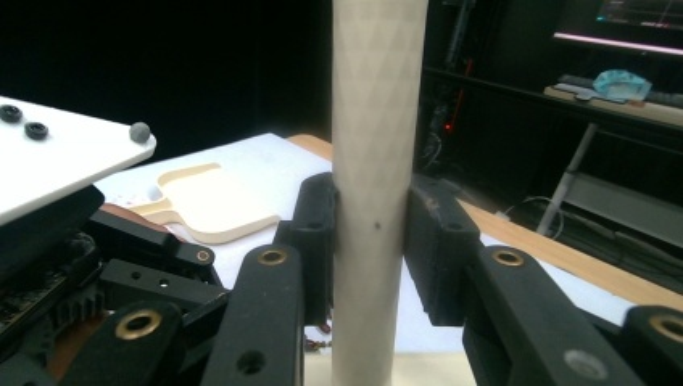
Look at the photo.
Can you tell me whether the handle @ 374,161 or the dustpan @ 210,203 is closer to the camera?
The handle is nearer.
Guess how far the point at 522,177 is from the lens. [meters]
I'd estimate 1.723 meters.
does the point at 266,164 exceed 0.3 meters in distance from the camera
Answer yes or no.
yes
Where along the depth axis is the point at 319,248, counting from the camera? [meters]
About 0.076 meters from the camera.
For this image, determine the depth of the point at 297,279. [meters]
0.066 meters from the camera.
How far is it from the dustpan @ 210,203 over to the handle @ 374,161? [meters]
Somewhere around 0.416 meters.
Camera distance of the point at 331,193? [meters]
The point at 331,193 sits about 0.092 meters away.
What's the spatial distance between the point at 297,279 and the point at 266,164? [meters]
Roughly 0.528 meters.
